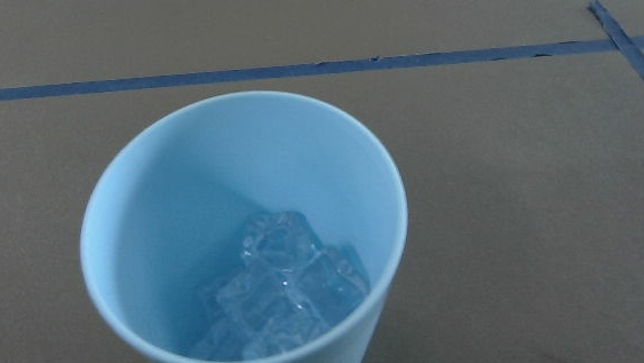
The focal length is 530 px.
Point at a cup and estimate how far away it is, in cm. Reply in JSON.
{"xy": [232, 157], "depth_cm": 16.3}
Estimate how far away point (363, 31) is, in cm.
31.5
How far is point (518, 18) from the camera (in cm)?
31.3
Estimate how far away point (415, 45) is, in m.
0.30
